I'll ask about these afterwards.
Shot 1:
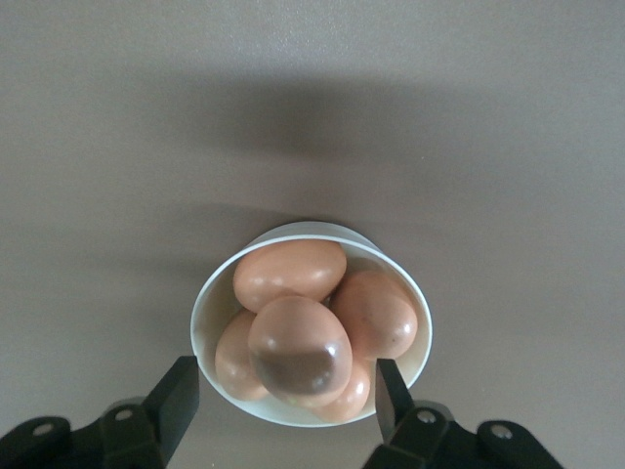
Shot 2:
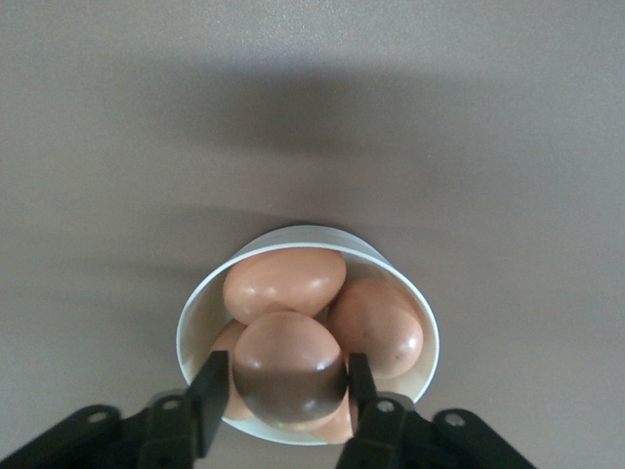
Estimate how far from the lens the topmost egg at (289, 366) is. 13.5cm
